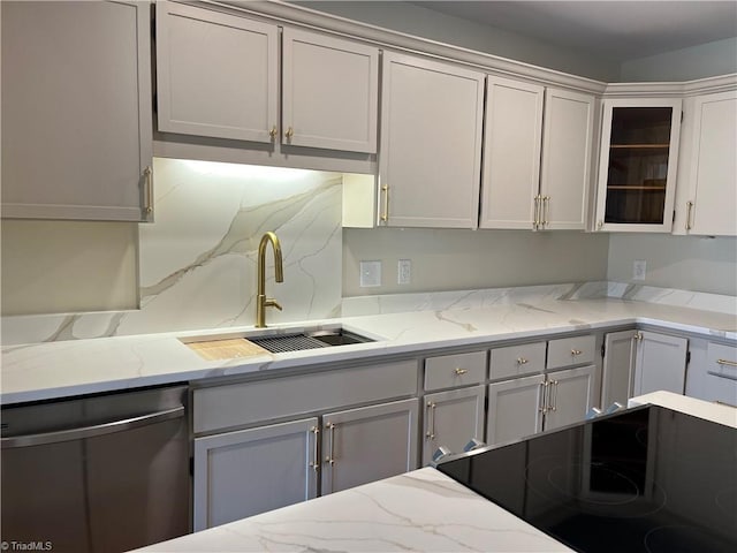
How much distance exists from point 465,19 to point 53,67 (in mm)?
2093

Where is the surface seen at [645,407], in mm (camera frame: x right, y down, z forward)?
(733, 346, 1448)

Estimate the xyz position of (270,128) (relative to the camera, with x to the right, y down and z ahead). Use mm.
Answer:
(-371, -558, 2062)

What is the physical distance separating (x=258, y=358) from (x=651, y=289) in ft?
9.18

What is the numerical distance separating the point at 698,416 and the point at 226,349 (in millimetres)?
1587

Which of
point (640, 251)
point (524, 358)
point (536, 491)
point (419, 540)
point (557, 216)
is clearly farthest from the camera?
point (640, 251)

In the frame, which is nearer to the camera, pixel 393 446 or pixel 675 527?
pixel 675 527

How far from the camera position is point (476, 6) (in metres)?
2.78

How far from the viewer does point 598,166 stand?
10.3 feet

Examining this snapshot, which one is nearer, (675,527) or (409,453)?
(675,527)

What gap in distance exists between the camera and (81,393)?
60.5 inches

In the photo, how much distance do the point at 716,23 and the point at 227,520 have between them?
3.37 metres

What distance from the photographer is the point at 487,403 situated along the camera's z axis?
2416 millimetres

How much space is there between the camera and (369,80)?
7.47 feet

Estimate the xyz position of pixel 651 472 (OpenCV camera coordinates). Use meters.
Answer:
(0.56, 0.39, 1.08)

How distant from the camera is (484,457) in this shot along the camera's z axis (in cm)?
110

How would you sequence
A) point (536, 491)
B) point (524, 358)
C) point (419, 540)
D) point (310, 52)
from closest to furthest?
1. point (419, 540)
2. point (536, 491)
3. point (310, 52)
4. point (524, 358)

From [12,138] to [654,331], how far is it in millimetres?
2970

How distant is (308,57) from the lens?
6.93 feet

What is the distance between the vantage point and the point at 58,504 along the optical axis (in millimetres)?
1529

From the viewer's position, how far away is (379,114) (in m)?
2.33

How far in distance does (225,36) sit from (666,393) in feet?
6.08

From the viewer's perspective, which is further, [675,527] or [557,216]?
[557,216]
